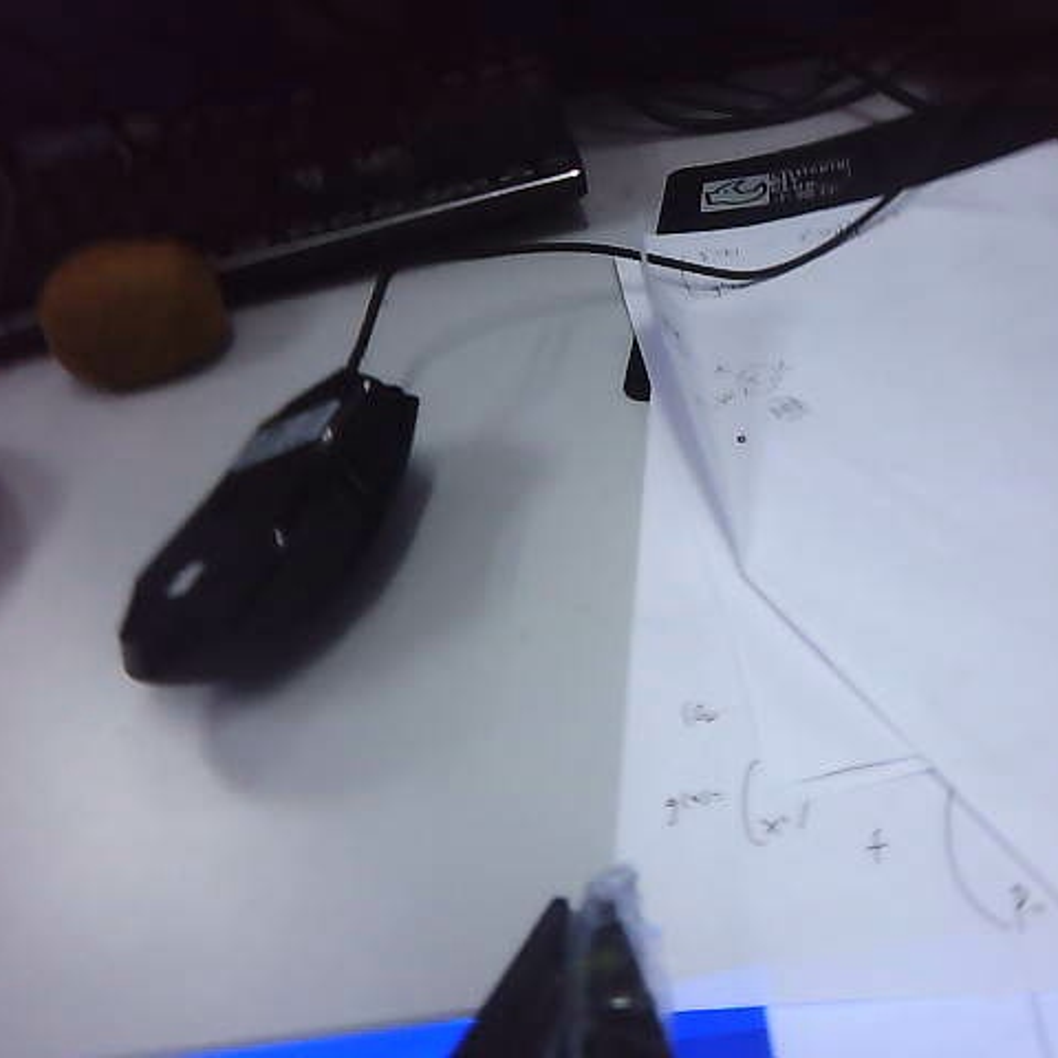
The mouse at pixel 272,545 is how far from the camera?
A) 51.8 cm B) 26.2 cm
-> B)
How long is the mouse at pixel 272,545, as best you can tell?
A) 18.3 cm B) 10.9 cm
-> B)
